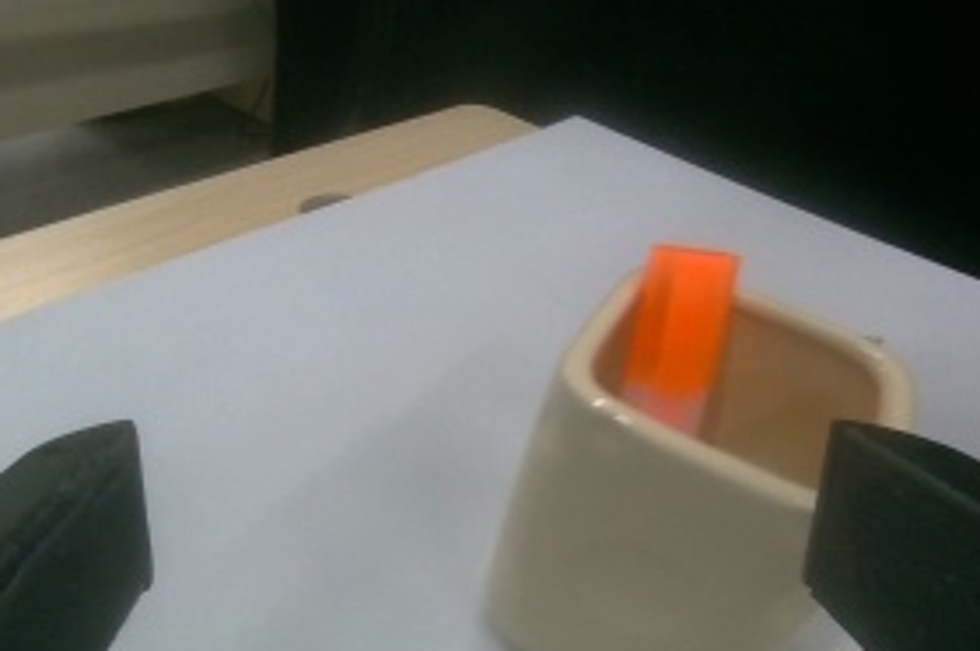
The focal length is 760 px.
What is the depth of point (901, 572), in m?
0.08
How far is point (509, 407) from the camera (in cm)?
33.6
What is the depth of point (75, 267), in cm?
41.3
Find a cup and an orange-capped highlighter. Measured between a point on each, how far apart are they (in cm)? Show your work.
Cup: pixel (649, 593), depth ≈ 19.4 cm
Orange-capped highlighter: pixel (684, 299), depth ≈ 20.6 cm
Difference across the image ≈ 7.8 cm
Depth difference = 20.6 − 19.4 = 1.2 cm
Straight-line distance = √(difference across the image² + depth difference²) = √(7.8² + 1.2²) = 7.9 cm
